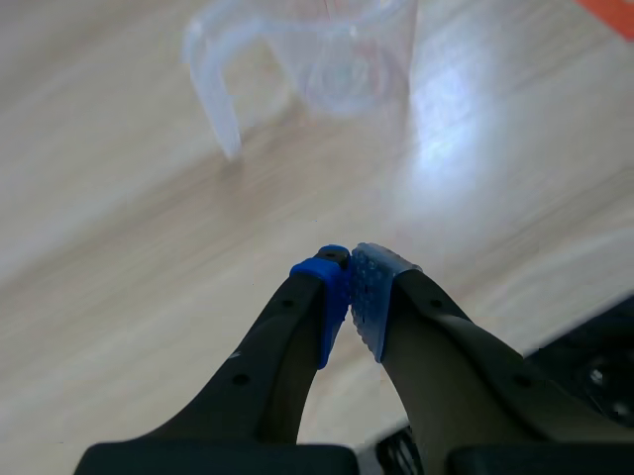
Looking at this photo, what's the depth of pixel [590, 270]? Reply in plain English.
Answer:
The camera sees pixel [590, 270] at a depth of 19.2 centimeters.
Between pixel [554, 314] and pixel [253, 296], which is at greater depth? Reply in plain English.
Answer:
Of the two, pixel [554, 314] and pixel [253, 296], the farther is pixel [253, 296].
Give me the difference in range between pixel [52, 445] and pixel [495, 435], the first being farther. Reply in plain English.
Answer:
The depth gap between pixel [495, 435] and the farther pixel [52, 445] is 16.1 centimeters.
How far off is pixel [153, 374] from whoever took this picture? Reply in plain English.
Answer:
The camera is separated from pixel [153, 374] by 22.6 centimeters.
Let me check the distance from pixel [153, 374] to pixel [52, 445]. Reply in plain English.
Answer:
The direct distance between pixel [153, 374] and pixel [52, 445] works out to 7.2 centimeters.
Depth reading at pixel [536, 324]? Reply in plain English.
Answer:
The range from the camera to pixel [536, 324] is 19.0 centimeters.
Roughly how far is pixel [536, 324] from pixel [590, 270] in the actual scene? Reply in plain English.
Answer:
A straight line from pixel [536, 324] to pixel [590, 270] would be 3.9 centimeters long.
